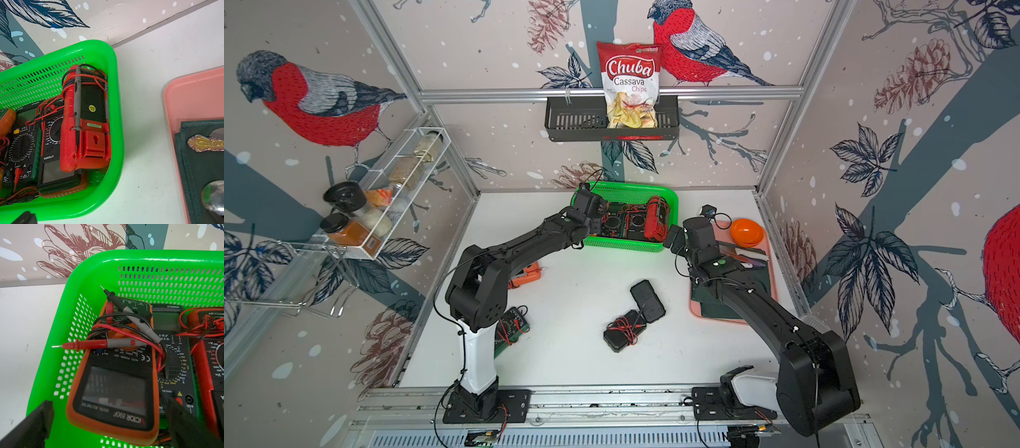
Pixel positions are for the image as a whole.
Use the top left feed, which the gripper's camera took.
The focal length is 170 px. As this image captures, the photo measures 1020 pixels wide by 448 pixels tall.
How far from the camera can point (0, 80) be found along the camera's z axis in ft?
1.23

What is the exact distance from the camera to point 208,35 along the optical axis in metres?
0.35

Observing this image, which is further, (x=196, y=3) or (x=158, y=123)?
(x=196, y=3)

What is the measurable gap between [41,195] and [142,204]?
0.540 feet

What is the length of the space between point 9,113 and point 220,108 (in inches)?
15.55

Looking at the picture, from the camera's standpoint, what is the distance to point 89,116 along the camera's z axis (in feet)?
0.91

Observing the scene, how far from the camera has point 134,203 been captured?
25.5cm

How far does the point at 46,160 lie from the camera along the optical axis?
302mm

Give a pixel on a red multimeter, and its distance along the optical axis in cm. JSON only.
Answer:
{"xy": [86, 129], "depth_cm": 26.1}

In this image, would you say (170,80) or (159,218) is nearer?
(159,218)

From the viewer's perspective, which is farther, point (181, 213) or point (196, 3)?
point (196, 3)

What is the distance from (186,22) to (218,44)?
0.10 m

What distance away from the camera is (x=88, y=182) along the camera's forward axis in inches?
11.06

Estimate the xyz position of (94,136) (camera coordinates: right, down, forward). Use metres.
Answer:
(-0.026, 0.036, 0.260)

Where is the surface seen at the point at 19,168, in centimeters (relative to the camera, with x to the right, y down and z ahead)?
(-16.7, 9.6, 30.9)

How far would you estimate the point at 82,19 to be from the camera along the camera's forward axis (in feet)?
1.44

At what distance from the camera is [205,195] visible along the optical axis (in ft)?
0.72

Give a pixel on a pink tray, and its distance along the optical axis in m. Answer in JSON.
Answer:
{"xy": [215, 89], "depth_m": 0.291}

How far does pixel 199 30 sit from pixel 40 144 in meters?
0.40
